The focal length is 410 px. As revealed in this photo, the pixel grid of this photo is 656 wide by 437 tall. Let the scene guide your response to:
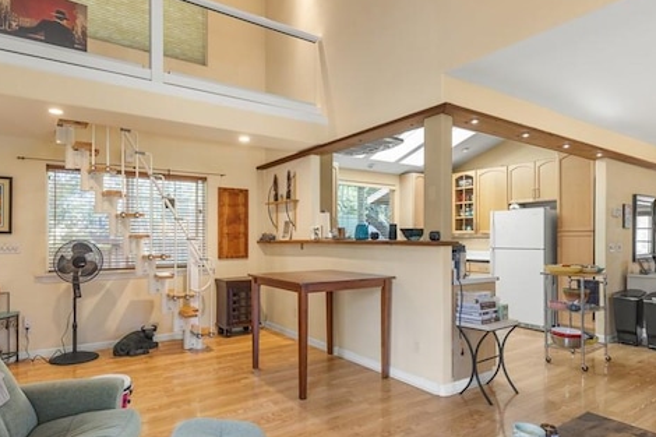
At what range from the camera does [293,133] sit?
14.5 ft

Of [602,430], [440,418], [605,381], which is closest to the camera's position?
[602,430]

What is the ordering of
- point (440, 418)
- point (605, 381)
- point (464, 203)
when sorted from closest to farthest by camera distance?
point (440, 418) < point (605, 381) < point (464, 203)

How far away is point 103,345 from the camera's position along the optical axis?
4442 millimetres

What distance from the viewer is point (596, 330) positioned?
16.9 feet

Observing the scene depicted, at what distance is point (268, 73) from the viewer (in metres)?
5.80

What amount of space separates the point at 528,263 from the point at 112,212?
519cm

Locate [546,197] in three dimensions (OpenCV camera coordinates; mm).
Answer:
(3101, -293, 6122)

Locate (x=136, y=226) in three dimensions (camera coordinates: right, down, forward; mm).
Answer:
(-2373, 105, 4804)

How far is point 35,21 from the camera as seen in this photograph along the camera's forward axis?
3166 mm

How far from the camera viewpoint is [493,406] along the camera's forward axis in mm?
3095

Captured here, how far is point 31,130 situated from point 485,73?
4236 millimetres

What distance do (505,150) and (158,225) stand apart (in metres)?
5.56

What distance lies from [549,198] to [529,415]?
3944 millimetres

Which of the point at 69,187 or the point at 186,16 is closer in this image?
the point at 69,187

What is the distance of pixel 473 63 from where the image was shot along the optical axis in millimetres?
3171

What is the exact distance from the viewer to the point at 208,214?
5.35 m

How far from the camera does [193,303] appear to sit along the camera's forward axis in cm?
456

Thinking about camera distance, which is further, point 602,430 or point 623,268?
point 623,268

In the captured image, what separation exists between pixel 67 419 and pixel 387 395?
90.2 inches

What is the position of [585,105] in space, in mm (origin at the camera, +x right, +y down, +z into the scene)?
(2422, -1069, 4103)

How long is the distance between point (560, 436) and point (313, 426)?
1.53 meters

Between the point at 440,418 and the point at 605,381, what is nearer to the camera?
the point at 440,418
